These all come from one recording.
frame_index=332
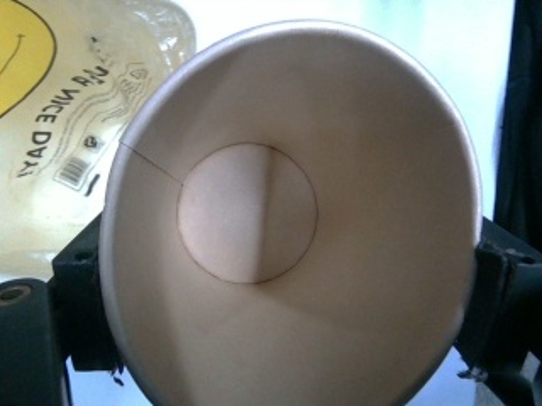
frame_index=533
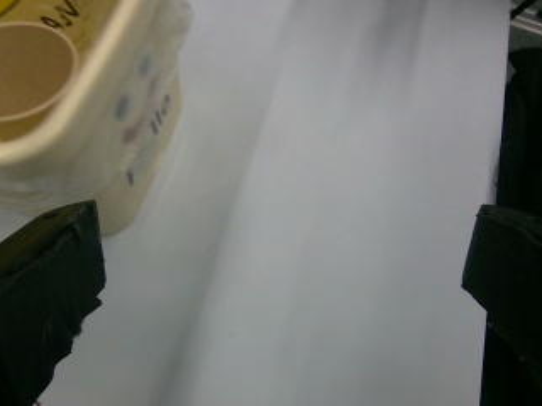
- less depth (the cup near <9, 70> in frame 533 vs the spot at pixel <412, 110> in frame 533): The cup near <9, 70> in frame 533
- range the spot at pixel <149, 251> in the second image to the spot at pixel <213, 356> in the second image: 9 cm
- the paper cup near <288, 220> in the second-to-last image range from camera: 13 cm
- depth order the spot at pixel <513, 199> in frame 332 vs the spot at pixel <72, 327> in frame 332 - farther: The spot at pixel <513, 199> in frame 332
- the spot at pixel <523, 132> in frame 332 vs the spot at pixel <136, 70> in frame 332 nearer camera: The spot at pixel <136, 70> in frame 332
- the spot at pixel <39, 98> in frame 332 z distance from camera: 24 cm
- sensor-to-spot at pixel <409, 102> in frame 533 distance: 34 cm
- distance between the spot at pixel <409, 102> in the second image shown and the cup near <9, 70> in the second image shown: 31 cm
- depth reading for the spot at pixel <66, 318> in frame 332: 7 cm
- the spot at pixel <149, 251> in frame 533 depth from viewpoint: 26 cm
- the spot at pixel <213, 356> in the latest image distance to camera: 25 cm
